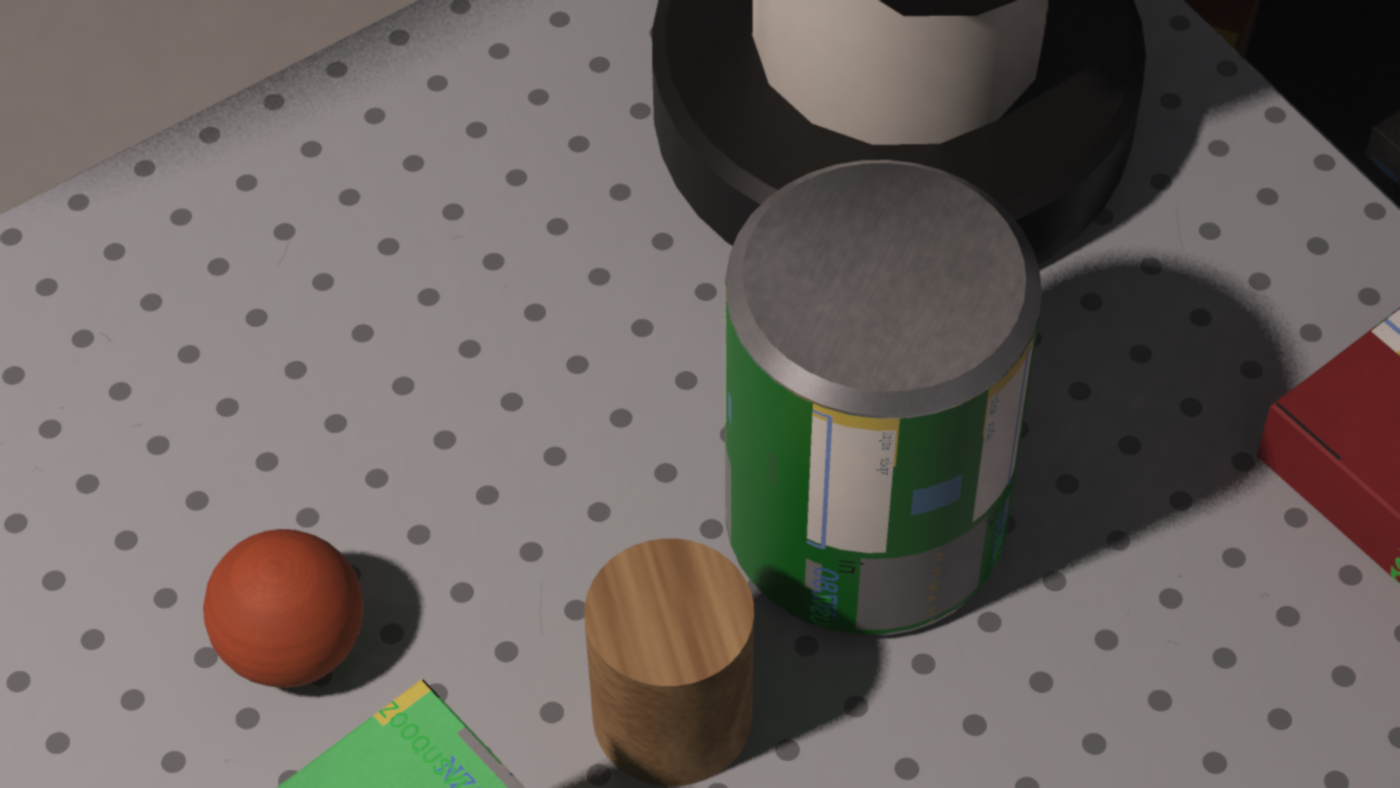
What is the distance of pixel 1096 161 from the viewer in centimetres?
80.3

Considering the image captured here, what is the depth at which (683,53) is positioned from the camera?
822 millimetres

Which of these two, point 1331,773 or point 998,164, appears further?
point 998,164

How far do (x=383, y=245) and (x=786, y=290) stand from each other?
0.183 m

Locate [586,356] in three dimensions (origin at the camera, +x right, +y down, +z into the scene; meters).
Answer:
(-0.031, -0.010, 0.807)

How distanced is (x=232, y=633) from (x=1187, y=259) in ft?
0.942

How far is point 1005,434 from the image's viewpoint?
2.303 ft

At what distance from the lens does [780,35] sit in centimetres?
79.3

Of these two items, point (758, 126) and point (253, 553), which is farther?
point (758, 126)

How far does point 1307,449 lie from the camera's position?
76.4cm

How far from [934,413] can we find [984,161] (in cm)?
14.8

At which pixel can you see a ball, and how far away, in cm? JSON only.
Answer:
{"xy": [283, 608], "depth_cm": 72.1}

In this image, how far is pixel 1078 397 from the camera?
798 mm

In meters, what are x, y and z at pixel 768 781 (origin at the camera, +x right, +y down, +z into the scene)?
(0.017, 0.097, 0.735)

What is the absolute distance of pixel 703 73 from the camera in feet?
2.682

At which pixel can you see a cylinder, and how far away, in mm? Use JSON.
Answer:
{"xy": [670, 661], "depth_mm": 694}

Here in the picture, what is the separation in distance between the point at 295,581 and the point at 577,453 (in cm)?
9.9

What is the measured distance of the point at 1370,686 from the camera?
74.9cm

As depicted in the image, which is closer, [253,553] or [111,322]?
[253,553]
